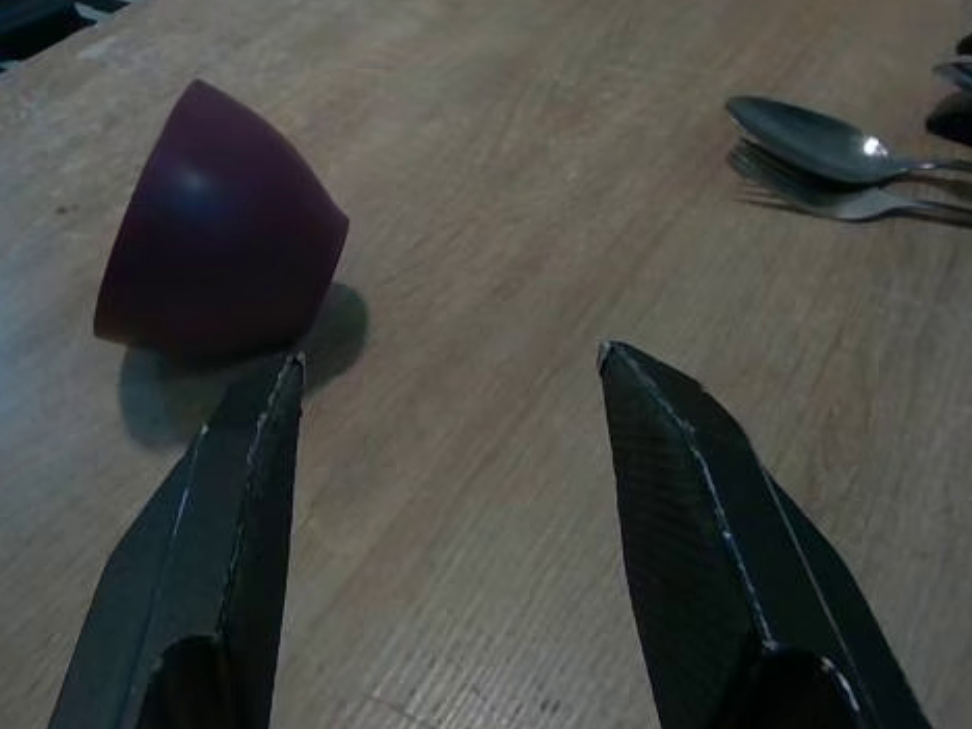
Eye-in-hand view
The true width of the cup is 0.062 m.
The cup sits 0.228 m from the camera.
